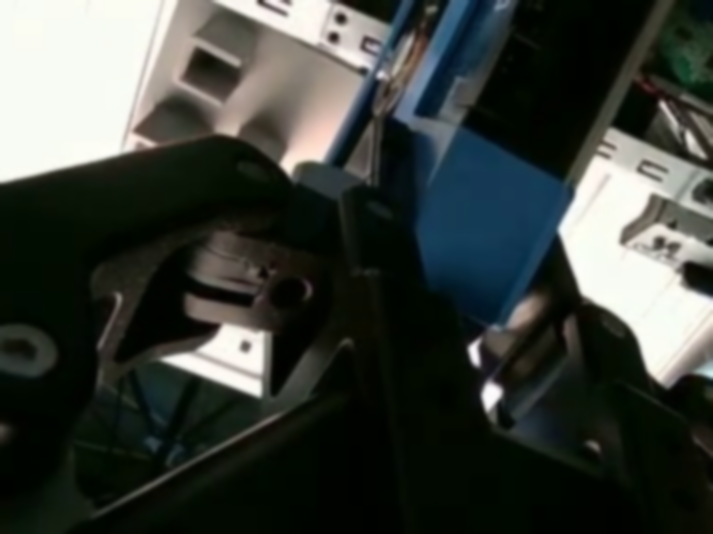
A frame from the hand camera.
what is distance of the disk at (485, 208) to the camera 0.126 metres, roughly.
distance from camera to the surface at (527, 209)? Depth: 0.126 metres.
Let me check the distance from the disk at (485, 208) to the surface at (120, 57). They're about 0.388 metres apart.
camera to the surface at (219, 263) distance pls 0.108 metres or so.
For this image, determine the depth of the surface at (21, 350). 0.070 metres or so.
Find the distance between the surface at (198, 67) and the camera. 0.417 metres, roughly.
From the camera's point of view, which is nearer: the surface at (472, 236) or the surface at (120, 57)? Going with the surface at (472, 236).
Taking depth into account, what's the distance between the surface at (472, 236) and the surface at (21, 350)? Around 0.077 metres.
